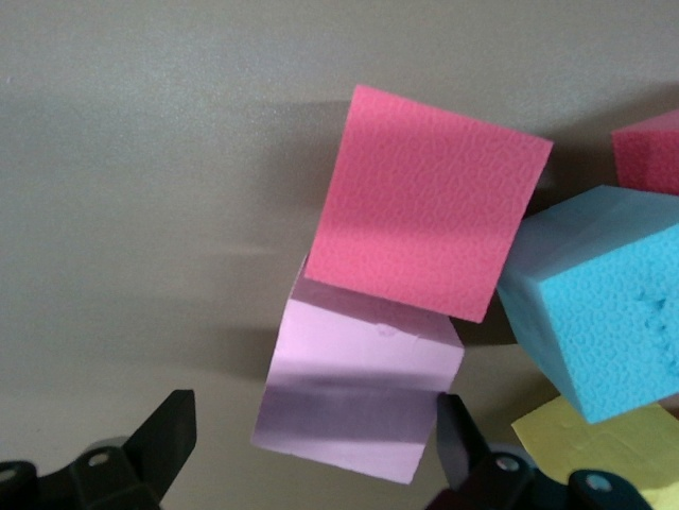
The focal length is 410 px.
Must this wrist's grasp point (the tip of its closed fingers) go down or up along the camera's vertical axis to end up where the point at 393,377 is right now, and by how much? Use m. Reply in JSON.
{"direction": "up", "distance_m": 0.022}

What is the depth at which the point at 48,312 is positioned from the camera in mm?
200

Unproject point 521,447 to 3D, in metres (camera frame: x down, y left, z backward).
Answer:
(0.101, -0.096, -0.220)

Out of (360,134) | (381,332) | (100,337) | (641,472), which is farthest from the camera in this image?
(100,337)

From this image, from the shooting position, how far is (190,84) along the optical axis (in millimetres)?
170

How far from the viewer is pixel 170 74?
169 millimetres

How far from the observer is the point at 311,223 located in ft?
0.611

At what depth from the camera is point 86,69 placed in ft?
0.554

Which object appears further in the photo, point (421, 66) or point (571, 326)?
point (421, 66)

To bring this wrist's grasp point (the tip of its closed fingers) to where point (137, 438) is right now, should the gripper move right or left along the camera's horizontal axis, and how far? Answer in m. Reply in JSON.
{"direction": "left", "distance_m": 0.049}

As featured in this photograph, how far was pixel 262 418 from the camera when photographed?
146mm

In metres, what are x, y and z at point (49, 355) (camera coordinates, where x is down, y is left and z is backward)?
(0.048, 0.149, -0.206)

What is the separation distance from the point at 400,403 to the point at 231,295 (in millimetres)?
96

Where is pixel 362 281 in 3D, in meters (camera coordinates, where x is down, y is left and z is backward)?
(0.007, -0.006, -0.129)

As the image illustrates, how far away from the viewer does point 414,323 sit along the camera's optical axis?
14.7 centimetres

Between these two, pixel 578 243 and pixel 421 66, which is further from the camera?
pixel 421 66

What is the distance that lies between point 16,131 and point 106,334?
0.099 meters

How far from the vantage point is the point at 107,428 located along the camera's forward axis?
218mm

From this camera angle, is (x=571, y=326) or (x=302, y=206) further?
(x=302, y=206)

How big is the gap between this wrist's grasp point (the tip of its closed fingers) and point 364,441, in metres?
0.024

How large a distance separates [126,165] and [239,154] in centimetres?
5.0

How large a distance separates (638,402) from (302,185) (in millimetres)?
150

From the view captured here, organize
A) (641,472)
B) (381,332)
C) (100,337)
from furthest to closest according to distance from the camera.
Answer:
(100,337) → (641,472) → (381,332)

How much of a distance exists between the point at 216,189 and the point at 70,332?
10.6cm

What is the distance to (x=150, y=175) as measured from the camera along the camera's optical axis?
181 mm

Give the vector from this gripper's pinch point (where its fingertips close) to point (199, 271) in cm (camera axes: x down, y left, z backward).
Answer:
(-5.7, 5.7, -2.9)

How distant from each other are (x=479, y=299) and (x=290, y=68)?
118mm
